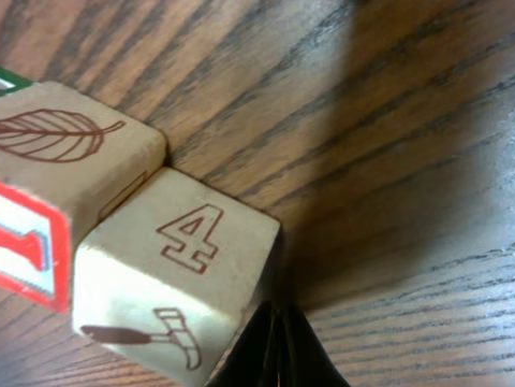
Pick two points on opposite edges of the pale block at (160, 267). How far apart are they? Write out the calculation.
True span ≈ 2.9 cm
Endpoints: (90, 233), (244, 309)
Span in the image = √((244 - 90)² + (309 - 233)²) = 172 px
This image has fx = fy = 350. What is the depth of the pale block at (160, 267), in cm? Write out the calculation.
Depth = focal length × true span / span in the image = 350 × 2.9 / 172 = 5.9 cm
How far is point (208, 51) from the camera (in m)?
0.065
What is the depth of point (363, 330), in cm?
9.5
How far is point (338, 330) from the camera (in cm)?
9.7
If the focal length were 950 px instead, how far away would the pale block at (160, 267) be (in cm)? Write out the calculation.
Depth = focal length × true span / span in the image = 950 × 2.9 / 172 = 16.0 cm
